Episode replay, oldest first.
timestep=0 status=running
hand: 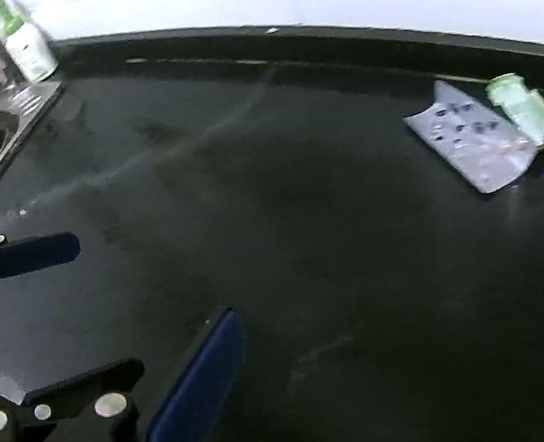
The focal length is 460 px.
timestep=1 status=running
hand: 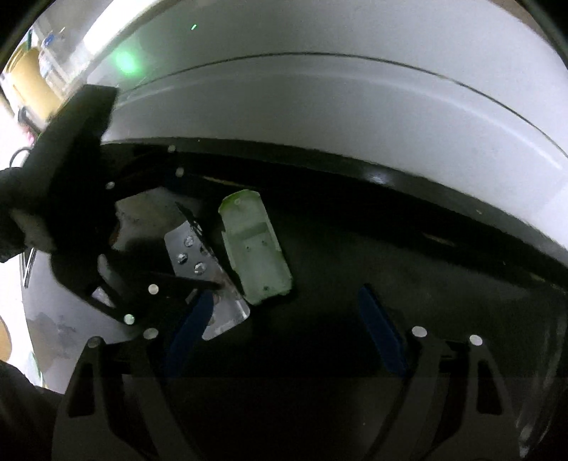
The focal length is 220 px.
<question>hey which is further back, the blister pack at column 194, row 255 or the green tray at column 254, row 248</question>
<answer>the blister pack</answer>
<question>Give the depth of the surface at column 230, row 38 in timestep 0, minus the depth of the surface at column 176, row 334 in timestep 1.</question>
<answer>0.433 m</answer>
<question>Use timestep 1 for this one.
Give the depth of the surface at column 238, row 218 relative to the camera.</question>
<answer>0.153 m</answer>
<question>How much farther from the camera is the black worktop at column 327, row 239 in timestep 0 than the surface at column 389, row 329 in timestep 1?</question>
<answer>0.271 m</answer>
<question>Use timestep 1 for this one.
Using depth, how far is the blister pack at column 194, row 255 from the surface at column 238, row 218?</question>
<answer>0.059 m</answer>
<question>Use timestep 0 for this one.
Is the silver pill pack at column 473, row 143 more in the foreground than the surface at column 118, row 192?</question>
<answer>yep</answer>
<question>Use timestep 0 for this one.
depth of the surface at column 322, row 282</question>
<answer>0.329 m</answer>
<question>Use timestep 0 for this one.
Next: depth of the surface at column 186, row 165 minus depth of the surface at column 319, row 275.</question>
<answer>0.119 m</answer>
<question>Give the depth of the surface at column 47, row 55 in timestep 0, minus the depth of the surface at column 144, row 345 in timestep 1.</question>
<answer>0.658 m</answer>
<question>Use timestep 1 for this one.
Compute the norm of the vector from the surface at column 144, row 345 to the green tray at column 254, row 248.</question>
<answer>0.096 m</answer>
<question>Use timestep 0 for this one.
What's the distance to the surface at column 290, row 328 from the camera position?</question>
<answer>0.318 m</answer>
